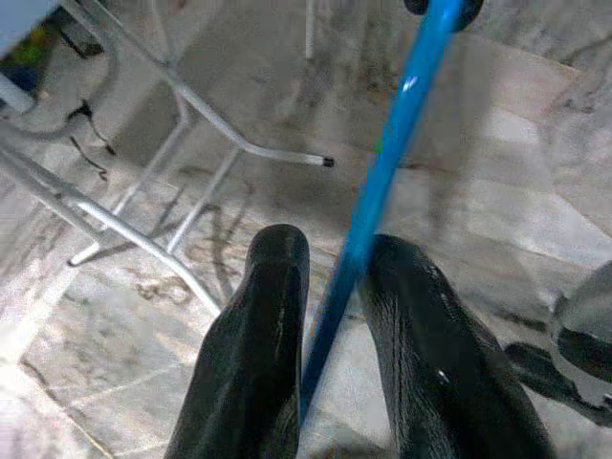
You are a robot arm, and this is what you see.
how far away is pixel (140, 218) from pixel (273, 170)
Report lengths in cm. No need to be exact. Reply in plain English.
The straight-line distance between pixel (273, 170) and pixel (140, 218) is 41 centimetres.

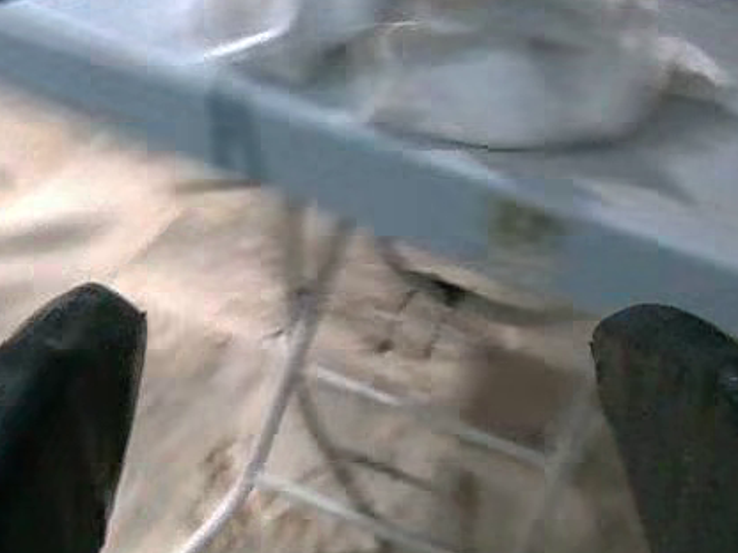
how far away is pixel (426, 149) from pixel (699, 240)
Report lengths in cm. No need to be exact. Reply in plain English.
The straight-line distance between pixel (699, 240) and pixel (426, 149) is 11 centimetres.

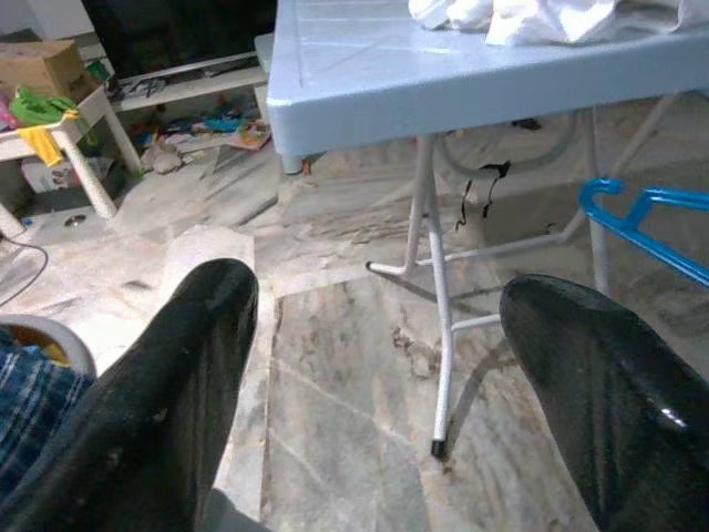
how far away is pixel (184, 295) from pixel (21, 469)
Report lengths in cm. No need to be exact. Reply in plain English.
The straight-line distance between pixel (21, 469) and pixel (184, 295) is 24 centimetres.

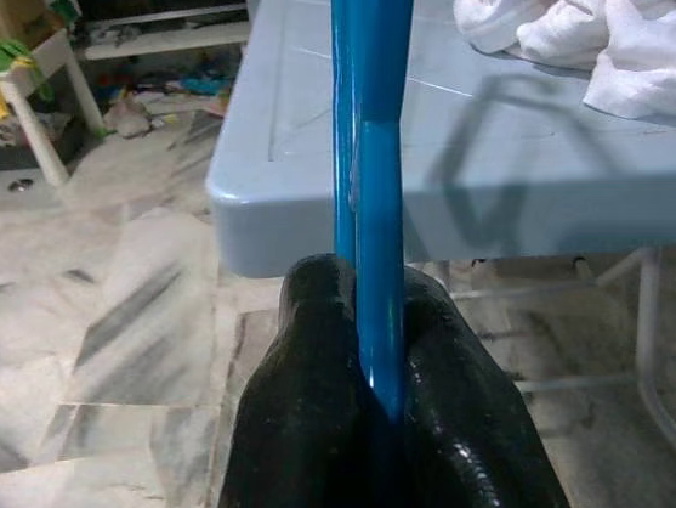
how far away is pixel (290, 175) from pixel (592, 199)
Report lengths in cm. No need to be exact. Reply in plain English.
The straight-line distance between pixel (592, 199) and pixel (290, 175) is 13 centimetres.

